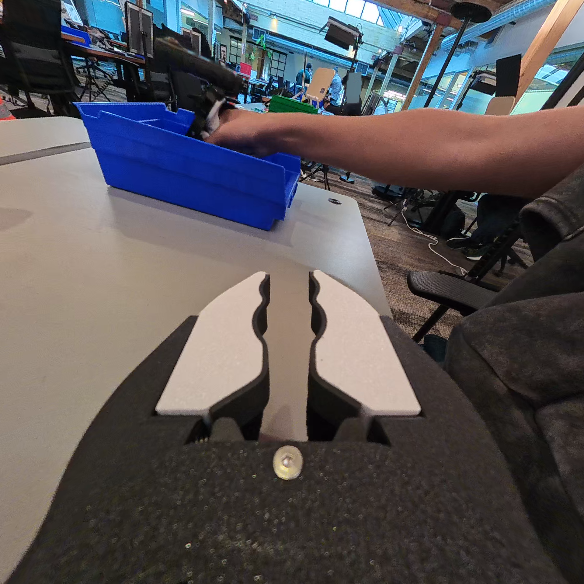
Depth check: is pixel [66, 80] in front of pixel [297, 325] from the camera's point of view?
no
Depth check: is pixel [324, 167] in front of pixel [291, 389] from the camera's point of view?
no
Depth check: is pixel [483, 217] in front of pixel [17, 130] from the camera's point of view?
no
Estimate depth: pixel [18, 304].
about 20cm
what is distance between pixel [17, 130] and pixel [18, 304]
about 52cm
